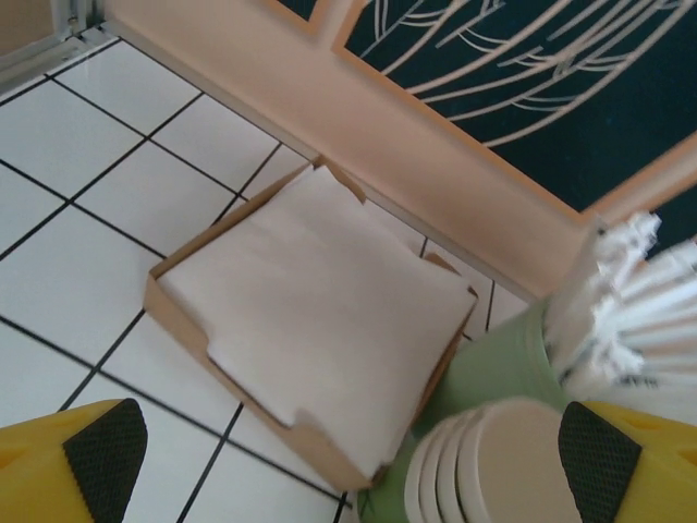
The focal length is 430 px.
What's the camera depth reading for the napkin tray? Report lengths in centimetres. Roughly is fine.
34
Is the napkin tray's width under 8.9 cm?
no
